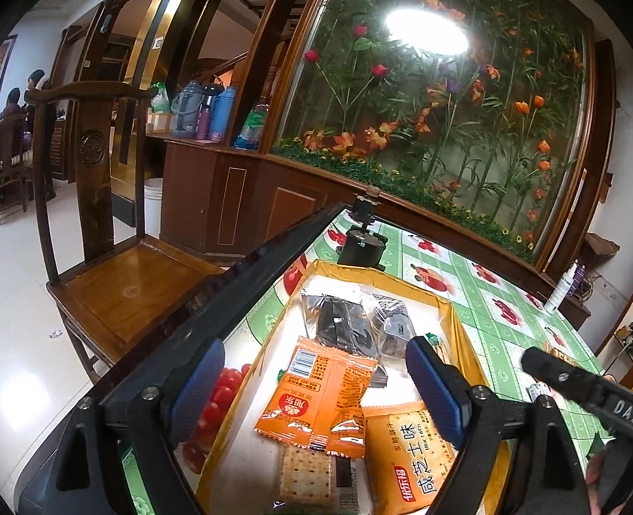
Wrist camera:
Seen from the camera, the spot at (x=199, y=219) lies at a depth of 139.0 cm.
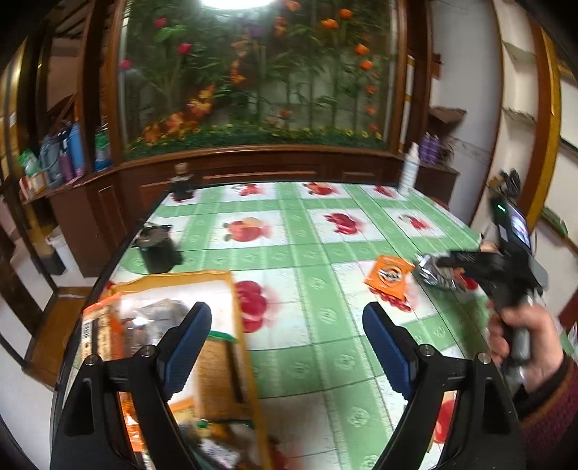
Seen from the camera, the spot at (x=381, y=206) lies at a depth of 55.1 cm.
